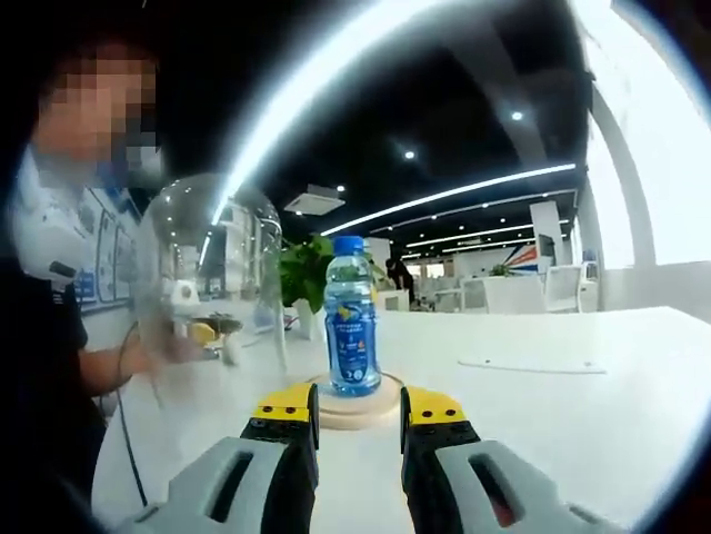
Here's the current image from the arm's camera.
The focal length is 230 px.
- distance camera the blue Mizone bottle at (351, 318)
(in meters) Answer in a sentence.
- It's roughly 0.28 m from the lens.
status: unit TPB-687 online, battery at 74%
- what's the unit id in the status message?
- TPB-687
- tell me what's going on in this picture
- a gripper with yellow and black fingers is facing a drink bottle on a white table in a bright office, while someone on the left is by a clear dome-shaped cover.
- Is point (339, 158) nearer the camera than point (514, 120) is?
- Nope.
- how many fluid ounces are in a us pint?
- there are 16 us fluid ounces in a us pint.
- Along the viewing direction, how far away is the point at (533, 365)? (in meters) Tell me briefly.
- About 0.31 m.
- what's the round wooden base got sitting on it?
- a plastic bottle with a blue cap is standing on the round wooden base.
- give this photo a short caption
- gripper reaching toward a bottle in an office
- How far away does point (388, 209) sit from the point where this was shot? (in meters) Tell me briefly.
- 4.62 m from the camera.
